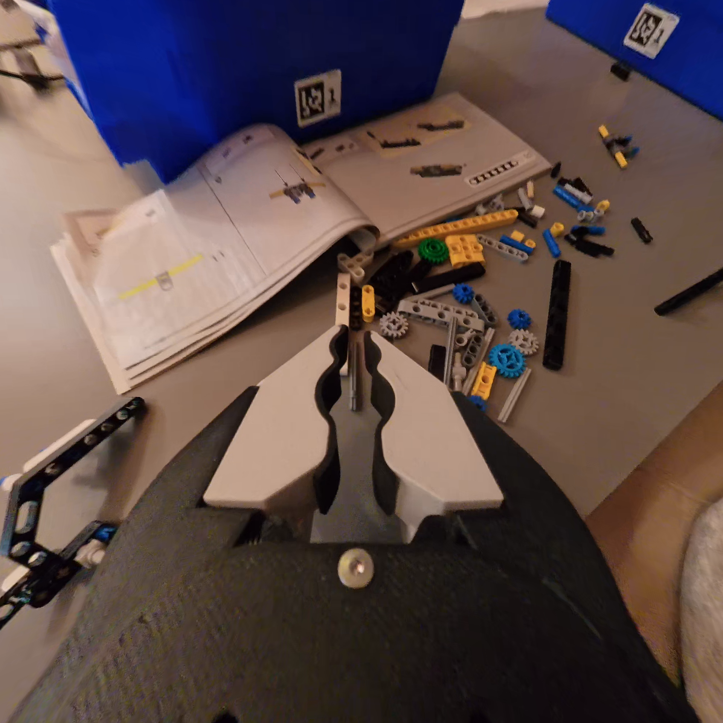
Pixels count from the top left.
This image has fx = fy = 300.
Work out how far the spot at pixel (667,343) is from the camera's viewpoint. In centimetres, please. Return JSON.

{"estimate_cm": 19.9}

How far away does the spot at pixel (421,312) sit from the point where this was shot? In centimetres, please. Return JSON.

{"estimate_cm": 19.0}

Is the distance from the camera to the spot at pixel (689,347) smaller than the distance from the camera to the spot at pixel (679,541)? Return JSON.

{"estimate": false}

